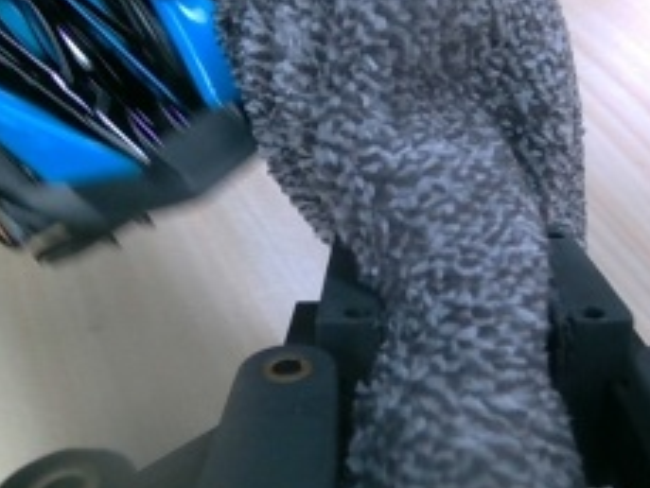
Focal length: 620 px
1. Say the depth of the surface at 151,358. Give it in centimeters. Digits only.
19.4
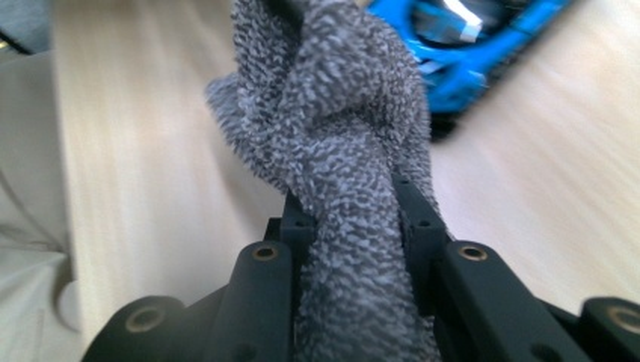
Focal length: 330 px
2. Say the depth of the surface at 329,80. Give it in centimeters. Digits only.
8.1
